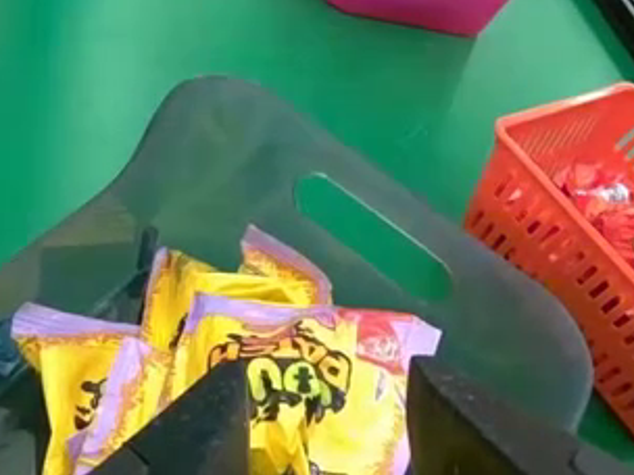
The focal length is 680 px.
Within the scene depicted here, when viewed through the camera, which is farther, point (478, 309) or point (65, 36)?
point (65, 36)

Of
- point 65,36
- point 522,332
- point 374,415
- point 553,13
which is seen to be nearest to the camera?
point 374,415

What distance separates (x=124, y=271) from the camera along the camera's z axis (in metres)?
0.22

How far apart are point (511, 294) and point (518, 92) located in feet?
0.82

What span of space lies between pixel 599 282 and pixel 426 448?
0.19m

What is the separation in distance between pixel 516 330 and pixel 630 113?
189 millimetres

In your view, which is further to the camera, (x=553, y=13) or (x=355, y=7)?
(x=553, y=13)

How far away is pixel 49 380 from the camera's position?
0.542 feet

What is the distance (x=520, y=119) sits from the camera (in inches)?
11.45

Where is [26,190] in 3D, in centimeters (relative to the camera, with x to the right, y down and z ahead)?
(-11.0, -1.8, 25.0)

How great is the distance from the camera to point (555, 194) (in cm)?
26.6

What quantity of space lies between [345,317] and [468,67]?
0.28m

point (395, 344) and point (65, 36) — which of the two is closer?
point (395, 344)

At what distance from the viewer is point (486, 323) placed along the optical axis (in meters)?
0.21

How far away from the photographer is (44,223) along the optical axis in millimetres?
244

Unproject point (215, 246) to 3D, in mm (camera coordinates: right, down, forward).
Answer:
(-34, 3, 225)

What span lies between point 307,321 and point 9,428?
9.7 centimetres

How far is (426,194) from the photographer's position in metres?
0.33

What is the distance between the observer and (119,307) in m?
0.22

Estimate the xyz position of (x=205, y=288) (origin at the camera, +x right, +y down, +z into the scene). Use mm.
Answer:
(-33, 15, 195)

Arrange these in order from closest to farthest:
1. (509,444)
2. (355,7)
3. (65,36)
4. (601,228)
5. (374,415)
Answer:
1. (509,444)
2. (374,415)
3. (601,228)
4. (65,36)
5. (355,7)

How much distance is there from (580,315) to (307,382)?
16.0 cm

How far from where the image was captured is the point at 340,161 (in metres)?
0.20
